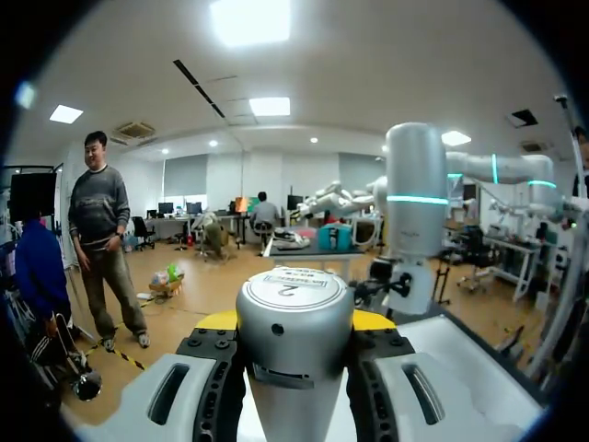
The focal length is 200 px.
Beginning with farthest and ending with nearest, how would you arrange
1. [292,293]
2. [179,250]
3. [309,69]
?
1. [179,250]
2. [309,69]
3. [292,293]

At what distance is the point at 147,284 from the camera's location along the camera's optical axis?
207.0 cm

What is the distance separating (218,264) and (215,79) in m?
2.915

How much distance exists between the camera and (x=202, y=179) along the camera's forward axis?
4.489 metres

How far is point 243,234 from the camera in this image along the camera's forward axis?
4.425 meters

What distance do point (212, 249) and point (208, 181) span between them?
202.8 centimetres

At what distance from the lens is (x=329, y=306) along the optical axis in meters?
0.067

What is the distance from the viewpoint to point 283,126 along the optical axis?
337.1cm

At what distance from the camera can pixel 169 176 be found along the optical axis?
4316 millimetres

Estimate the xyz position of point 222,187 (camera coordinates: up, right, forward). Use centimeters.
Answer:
(102.9, -194.1, 458.0)

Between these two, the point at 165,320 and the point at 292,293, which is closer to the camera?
the point at 292,293

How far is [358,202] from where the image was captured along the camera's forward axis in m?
1.391

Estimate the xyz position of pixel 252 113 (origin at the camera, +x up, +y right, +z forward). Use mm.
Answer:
(1967, -801, 2872)

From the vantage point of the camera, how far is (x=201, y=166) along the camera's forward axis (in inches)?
174.71

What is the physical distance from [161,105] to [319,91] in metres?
2.348

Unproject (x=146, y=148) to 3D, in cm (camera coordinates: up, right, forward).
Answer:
(188.0, -360.3, 327.2)

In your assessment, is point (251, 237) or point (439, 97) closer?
point (439, 97)

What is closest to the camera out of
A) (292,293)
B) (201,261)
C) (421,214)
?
(292,293)

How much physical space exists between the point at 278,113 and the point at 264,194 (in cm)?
174.7

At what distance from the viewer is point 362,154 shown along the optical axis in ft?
15.438

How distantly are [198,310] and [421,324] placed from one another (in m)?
2.013

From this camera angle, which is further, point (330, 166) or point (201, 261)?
point (330, 166)

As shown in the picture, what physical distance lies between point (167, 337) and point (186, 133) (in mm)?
3745
